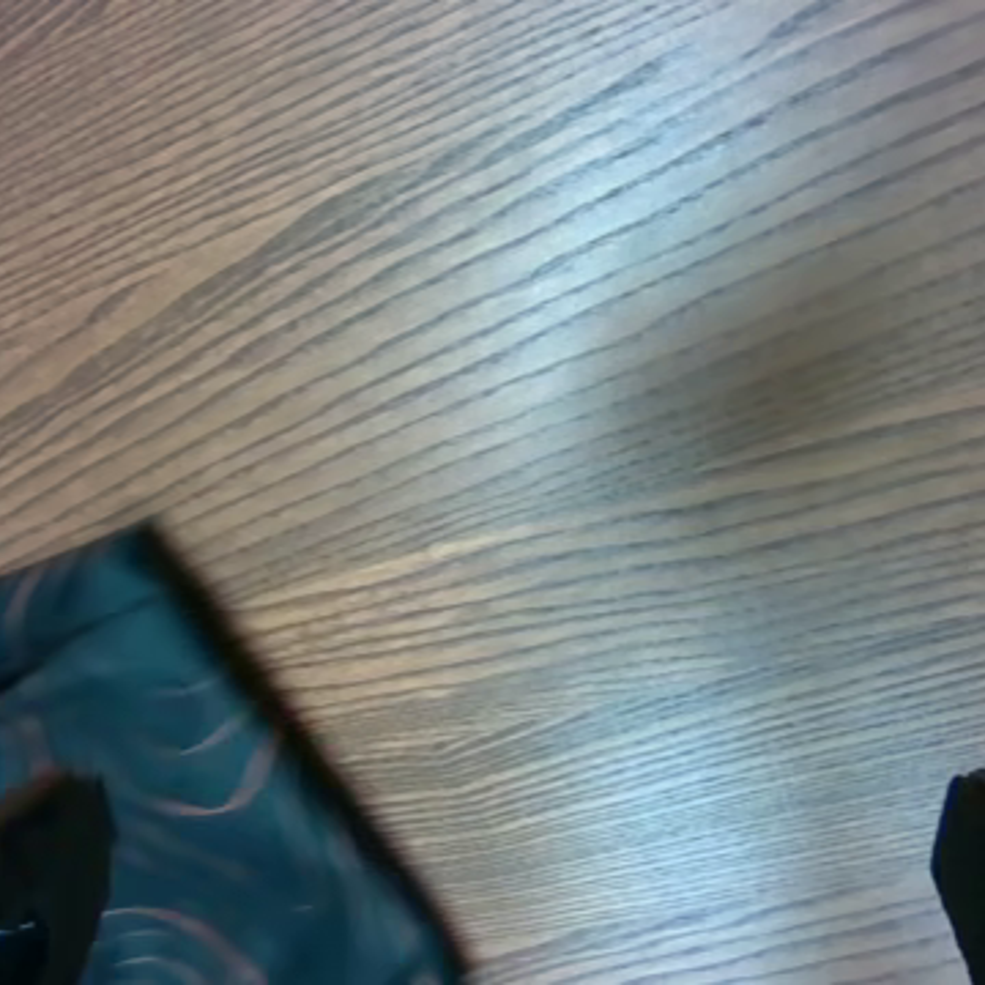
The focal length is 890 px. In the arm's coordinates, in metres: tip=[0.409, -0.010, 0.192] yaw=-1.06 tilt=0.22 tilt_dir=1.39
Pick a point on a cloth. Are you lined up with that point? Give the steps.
Cloth: pixel (58, 671)
Going straight down, the gripper lands at: (635, 425)
Offset right in the image ~ -0.220 m
Offset up in the image ~ -0.107 m
Image right, in the arm's axes = (cos(yaw), sin(yaw)) = (cos(-1.06), sin(-1.06)) = (0.489, -0.872)
Image up, in the arm's axes = (-sin(yaw), cos(yaw)) = (0.872, 0.489)
Move = offset right * image right + offset up * image up = -0.220 * (0.489, -0.872) + (-0.107) * (0.872, 0.489) = (-0.201, 0.140) m
New position = tip + move = (0.409, -0.010) + (-0.201, 0.140) = (0.208, 0.130) m
Distance to move = sqrt((-0.201)**2 + 0.140**2) = 0.245 m
Lined up (within 0.02 m)? 0.245 >= 0.02, so no
